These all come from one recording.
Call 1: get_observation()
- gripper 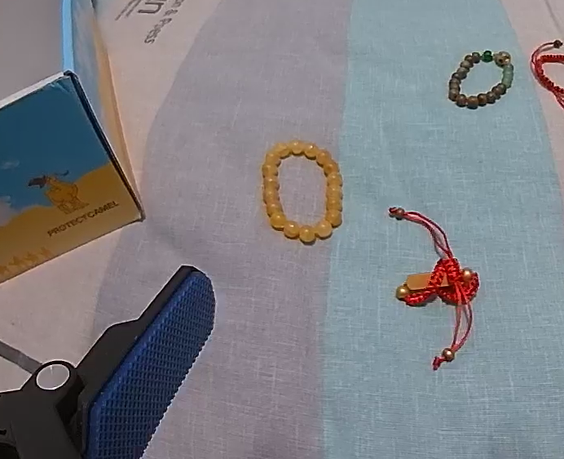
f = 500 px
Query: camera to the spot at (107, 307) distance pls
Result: About 29.7 cm.
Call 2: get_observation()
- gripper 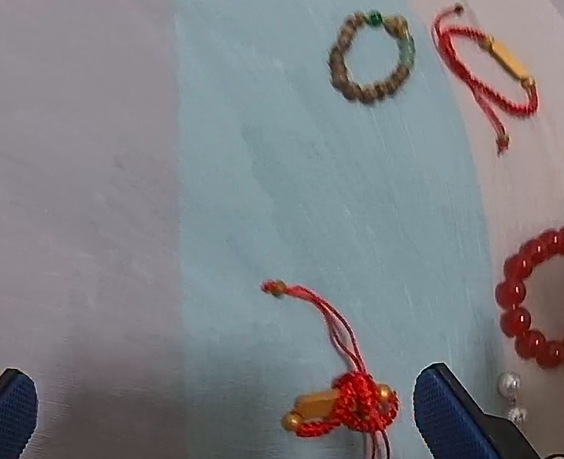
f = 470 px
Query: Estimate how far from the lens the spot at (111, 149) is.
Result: About 20.0 cm.
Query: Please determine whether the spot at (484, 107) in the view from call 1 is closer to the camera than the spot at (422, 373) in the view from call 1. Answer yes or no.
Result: No.
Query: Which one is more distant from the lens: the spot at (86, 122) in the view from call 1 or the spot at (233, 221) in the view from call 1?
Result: The spot at (233, 221) in the view from call 1.
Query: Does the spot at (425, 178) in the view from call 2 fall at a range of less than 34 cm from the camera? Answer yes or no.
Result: Yes.
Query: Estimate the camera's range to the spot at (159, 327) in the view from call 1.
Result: About 9.6 cm.
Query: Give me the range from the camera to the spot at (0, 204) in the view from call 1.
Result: About 27.1 cm.
